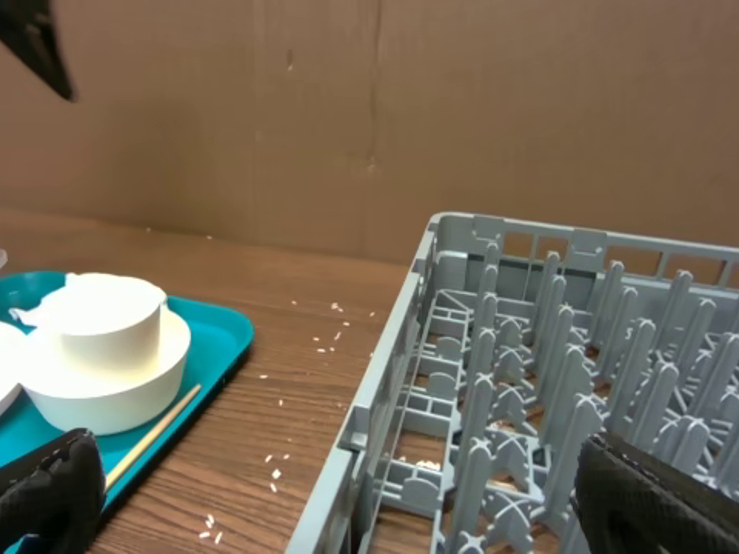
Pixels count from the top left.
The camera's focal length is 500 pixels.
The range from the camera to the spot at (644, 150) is 0.533 metres.
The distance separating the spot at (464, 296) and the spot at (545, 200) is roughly 0.166 metres.
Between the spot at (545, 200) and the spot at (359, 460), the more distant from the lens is the spot at (545, 200).
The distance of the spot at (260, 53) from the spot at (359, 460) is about 0.499 metres.
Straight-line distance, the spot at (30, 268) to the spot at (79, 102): 0.242 metres.
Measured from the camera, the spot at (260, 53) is 0.567 metres away.
